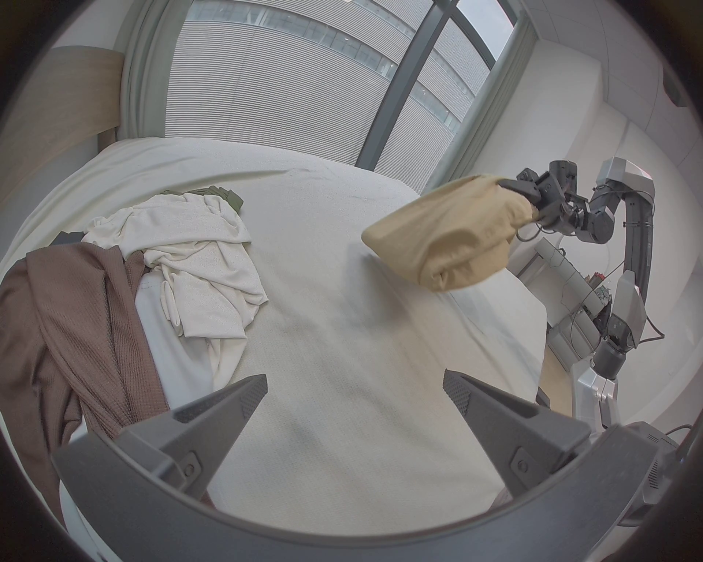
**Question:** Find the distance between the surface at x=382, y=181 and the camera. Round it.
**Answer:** roughly 110cm

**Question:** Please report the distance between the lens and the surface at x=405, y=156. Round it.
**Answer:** roughly 139cm

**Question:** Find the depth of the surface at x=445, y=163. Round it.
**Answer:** roughly 146cm

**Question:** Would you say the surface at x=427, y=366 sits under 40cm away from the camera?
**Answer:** yes

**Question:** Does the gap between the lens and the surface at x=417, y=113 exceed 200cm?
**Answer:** no

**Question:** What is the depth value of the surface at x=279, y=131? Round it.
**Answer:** roughly 94cm

